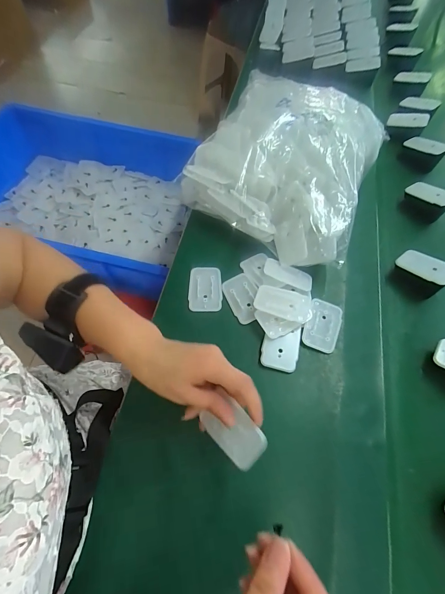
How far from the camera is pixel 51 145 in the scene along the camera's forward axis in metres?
0.764

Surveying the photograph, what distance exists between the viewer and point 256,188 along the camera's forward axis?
0.424m

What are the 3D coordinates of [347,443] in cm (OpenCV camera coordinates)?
(13.7, 16.0, 33.0)

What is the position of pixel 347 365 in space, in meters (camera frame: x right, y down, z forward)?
(0.152, 0.083, 0.369)

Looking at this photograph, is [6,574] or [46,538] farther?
[46,538]

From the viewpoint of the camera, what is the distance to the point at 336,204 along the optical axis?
400mm

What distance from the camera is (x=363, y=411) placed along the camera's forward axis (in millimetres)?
341

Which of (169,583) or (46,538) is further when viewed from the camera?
(169,583)

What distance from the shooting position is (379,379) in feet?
1.186

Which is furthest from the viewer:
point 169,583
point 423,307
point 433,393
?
point 423,307

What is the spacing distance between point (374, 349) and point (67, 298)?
0.363 m

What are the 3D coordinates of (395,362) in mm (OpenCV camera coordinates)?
(218, 83, 379)

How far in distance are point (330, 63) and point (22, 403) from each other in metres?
0.762

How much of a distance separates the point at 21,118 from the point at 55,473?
0.821 metres

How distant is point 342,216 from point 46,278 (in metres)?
0.362

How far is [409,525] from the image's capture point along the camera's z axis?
30.5cm

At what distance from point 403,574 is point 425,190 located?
486mm

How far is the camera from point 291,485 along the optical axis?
12.84 inches

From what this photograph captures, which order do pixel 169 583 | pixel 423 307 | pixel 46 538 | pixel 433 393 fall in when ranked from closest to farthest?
pixel 46 538
pixel 169 583
pixel 433 393
pixel 423 307

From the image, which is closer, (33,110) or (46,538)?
(46,538)

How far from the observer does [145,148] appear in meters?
0.739

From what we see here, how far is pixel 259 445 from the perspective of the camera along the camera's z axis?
0.271 metres

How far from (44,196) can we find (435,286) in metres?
0.815
